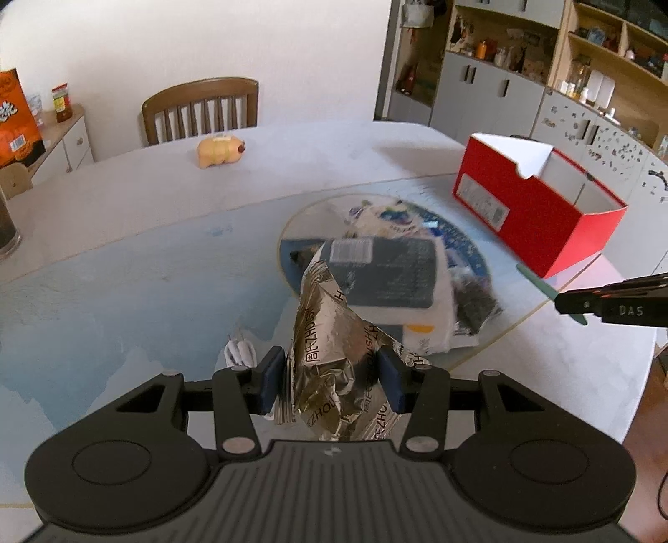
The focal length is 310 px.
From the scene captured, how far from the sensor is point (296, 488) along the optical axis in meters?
0.048

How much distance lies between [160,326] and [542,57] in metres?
2.757

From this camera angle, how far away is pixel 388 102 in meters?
2.924

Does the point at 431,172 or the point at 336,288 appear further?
the point at 431,172

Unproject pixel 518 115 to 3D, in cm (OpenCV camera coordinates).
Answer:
(134.7, -116.9, 172.6)

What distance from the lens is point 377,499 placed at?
0.044 metres

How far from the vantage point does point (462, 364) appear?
251 mm

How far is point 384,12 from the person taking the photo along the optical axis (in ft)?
3.316

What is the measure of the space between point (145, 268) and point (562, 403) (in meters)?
0.447

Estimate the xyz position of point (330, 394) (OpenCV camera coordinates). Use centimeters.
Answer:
(0.0, 4.7, 11.9)

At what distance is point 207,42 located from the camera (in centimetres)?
84.4

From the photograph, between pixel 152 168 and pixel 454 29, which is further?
pixel 454 29

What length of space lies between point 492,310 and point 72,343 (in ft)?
1.339

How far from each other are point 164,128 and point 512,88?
222.2 cm

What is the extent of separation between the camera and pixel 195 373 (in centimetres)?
22.3

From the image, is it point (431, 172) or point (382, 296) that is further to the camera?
point (431, 172)

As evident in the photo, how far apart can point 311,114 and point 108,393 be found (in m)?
1.356

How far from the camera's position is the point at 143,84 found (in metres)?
0.838

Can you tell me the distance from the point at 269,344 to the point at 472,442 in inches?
8.33

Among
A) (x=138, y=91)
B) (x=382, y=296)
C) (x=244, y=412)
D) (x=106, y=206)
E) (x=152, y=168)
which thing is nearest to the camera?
(x=244, y=412)

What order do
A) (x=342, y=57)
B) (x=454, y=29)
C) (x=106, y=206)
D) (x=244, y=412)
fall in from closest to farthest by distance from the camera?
(x=244, y=412) → (x=106, y=206) → (x=342, y=57) → (x=454, y=29)

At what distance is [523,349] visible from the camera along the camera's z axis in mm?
266

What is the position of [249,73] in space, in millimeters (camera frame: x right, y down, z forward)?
(-319, -804, 1012)
